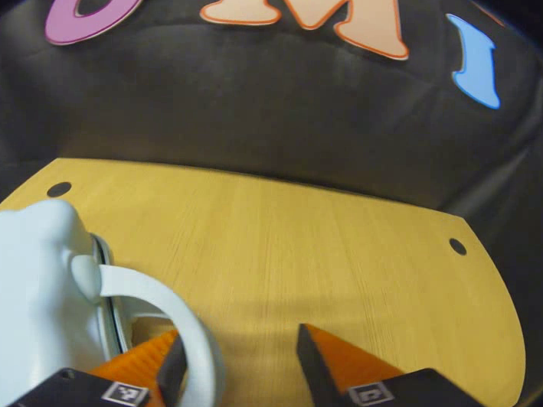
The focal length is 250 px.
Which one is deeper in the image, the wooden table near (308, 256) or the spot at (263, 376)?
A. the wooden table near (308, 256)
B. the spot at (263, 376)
A
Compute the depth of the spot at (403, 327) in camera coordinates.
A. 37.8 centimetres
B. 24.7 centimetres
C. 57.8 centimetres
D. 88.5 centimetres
B
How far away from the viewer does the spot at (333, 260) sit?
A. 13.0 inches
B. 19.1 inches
A
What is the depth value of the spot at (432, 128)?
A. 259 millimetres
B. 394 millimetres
B
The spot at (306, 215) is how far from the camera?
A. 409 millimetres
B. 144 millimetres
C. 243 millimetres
A
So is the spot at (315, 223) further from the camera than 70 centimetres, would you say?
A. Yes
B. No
B
